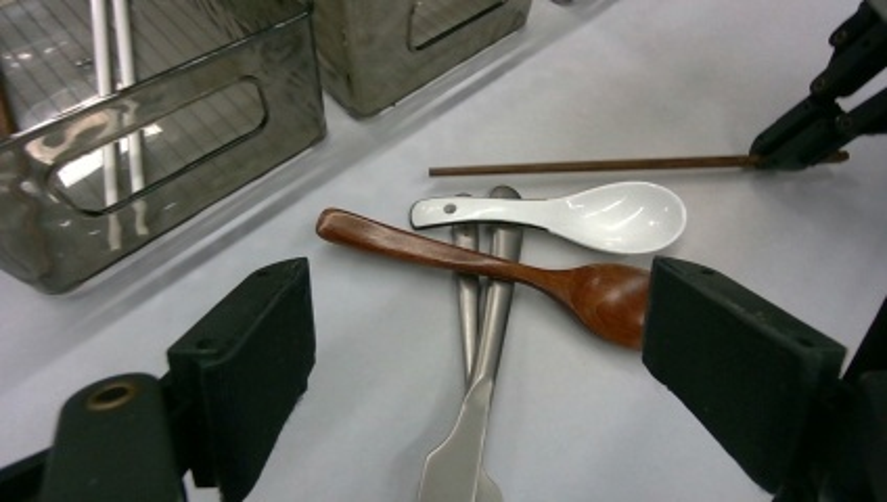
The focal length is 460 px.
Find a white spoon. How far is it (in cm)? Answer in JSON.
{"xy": [624, 218], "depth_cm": 22.9}
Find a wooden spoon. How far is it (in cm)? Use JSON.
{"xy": [599, 289], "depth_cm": 20.4}
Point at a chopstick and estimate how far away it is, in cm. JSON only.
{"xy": [718, 162], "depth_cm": 26.2}
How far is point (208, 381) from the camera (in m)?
0.063
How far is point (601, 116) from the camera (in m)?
0.280
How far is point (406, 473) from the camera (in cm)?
17.8
